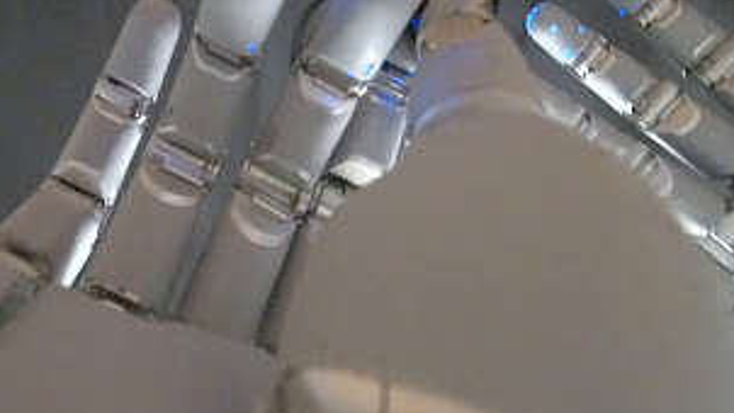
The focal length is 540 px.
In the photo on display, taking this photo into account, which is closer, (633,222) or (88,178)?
(633,222)

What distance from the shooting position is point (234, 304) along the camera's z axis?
10.8 centimetres

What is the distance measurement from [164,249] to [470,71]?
66mm

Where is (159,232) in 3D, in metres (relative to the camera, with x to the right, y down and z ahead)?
(-0.044, 0.005, 0.108)

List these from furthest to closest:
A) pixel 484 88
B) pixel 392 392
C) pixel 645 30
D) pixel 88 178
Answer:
pixel 645 30 > pixel 88 178 > pixel 484 88 > pixel 392 392

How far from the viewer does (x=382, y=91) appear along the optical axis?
0.426 feet

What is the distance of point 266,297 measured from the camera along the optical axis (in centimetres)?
11.2

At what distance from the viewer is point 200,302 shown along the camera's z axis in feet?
0.346

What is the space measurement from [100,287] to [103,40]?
66.2cm

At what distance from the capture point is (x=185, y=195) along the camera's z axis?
11.3 cm

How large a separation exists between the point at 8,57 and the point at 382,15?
75.9 centimetres

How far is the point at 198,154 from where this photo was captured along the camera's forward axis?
116mm

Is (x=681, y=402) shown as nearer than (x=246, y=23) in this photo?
Yes

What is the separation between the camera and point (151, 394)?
0.058 m

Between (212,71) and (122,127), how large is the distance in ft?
0.091

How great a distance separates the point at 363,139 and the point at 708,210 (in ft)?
0.579

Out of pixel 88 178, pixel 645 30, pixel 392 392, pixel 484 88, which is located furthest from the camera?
pixel 645 30

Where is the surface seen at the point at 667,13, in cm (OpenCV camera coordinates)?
(11.5, -7.1, 25.0)

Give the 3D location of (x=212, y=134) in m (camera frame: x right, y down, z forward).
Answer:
(-0.035, -0.015, 0.118)

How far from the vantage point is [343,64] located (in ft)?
0.385

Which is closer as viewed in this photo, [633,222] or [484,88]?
[633,222]

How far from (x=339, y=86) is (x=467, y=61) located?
0.029 m

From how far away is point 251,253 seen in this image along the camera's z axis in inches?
4.42
